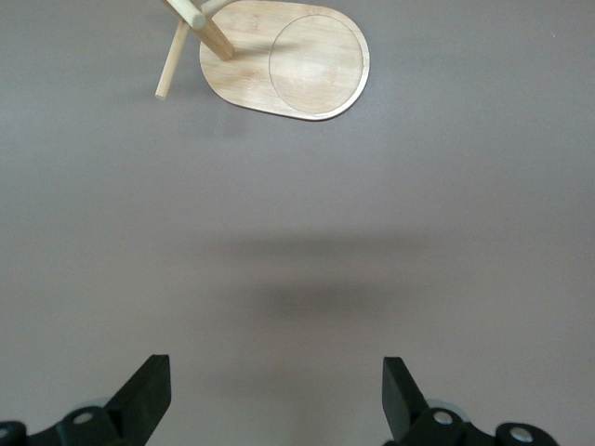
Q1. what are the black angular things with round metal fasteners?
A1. the gripper's fingers

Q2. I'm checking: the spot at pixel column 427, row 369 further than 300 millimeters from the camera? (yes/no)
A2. yes

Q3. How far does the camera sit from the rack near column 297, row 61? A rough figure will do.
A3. 458 millimeters

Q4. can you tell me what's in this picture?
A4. a pale wooden stand with pegs and a rounded base sits on a plain grey surface, with two black gripper fingers showing at the bottom.

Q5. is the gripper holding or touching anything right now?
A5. no, the gripper is open and empty.

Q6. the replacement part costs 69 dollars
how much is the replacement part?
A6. it costs 69 dollars.

